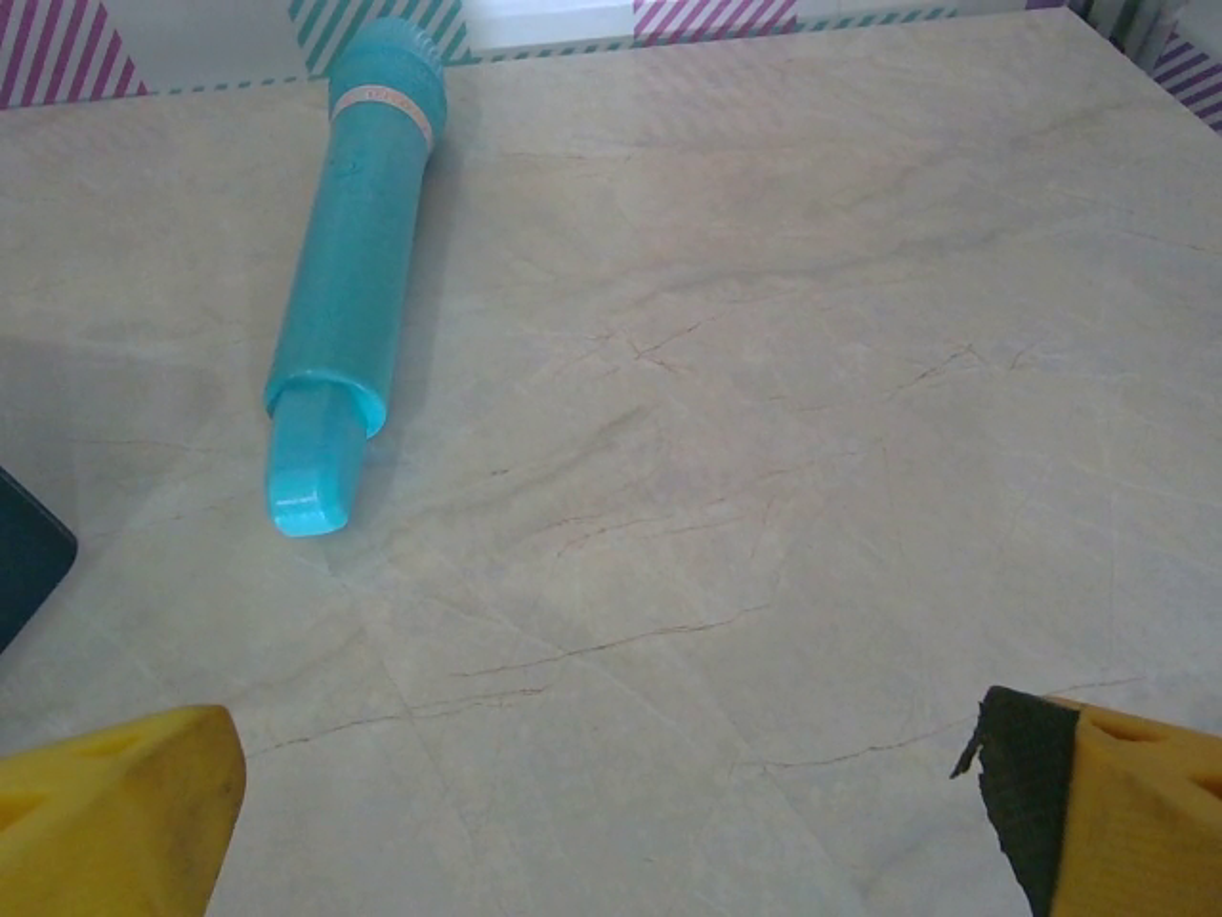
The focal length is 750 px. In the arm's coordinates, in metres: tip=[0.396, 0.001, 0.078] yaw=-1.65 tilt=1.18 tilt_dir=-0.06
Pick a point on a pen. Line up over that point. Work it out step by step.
Pen: at (354, 316)
Where the gripper would land: (630, 873)
Error right in the image ≈ -0.072 m
Error up in the image ≈ 0.133 m
Image right, in the arm's axes = (cos(yaw), sin(yaw)) = (cos(-1.65), sin(-1.65)) = (-0.079, -0.997)
Image up, in the arm's axes = (-sin(yaw), cos(yaw)) = (0.997, -0.079)
Move = error right × image right + error up × image up = -0.072 × (-0.079, -0.997) + 0.133 × (0.997, -0.079) = (0.138, 0.061) m
Target = tip + move = (0.396, 0.001) + (0.138, 0.061) = (0.534, 0.062) m
Length of the move = √(0.138² + 0.061²) = 0.151 m
Already lined up (within 0.02 m)? 0.151 ≥ 0.02, so no
